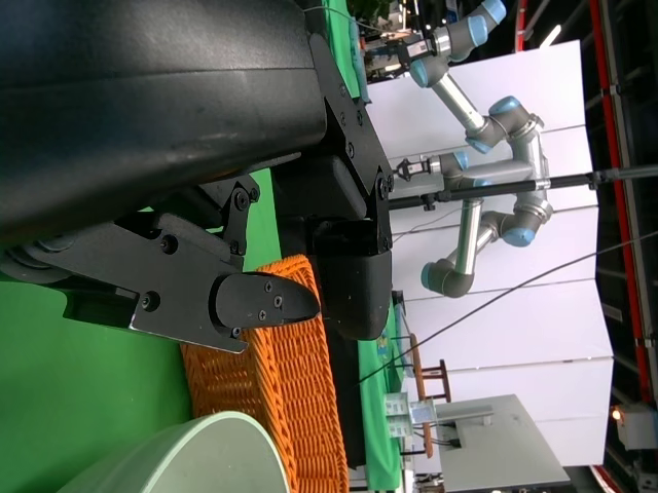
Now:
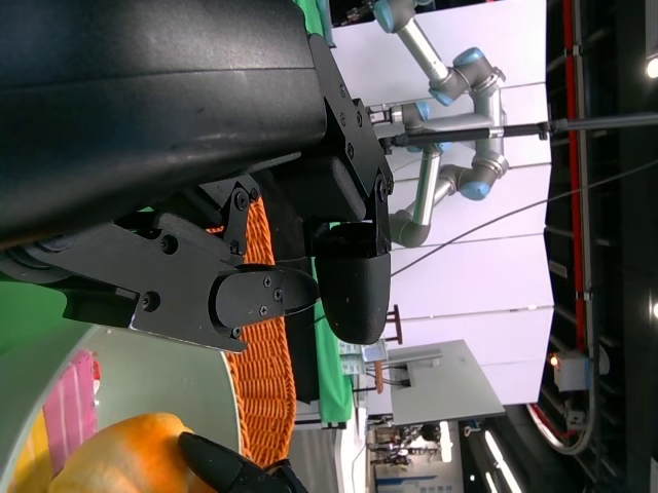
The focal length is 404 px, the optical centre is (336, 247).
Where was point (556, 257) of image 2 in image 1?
[609, 299]
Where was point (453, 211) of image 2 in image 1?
[498, 261]
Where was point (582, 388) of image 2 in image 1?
[652, 447]
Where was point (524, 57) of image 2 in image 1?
[561, 101]
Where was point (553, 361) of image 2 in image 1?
[615, 414]
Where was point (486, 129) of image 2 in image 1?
[532, 182]
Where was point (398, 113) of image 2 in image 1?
[436, 163]
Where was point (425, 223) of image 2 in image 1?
[468, 272]
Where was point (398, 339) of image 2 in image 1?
[446, 397]
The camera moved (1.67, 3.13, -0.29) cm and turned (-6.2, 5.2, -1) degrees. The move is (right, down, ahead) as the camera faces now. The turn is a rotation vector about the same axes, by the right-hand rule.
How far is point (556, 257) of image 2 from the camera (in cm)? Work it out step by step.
In image 1: (609, 299)
Lens distortion: small
Without the rotation = (609, 299) rotated by (6.2, -5.2, 1) degrees = (556, 258)
Disparity in y = 258 - 257 = 1 px, too small to triangulate
Estimated depth ≈ 487.0 cm
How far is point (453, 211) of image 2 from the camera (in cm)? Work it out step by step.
In image 1: (498, 261)
Lens distortion: small
Without the rotation = (498, 261) rotated by (6.2, -5.2, 1) degrees = (457, 220)
Disparity in y = 220 - 211 = 9 px, too small to triangulate
Estimated depth ≈ 210.9 cm
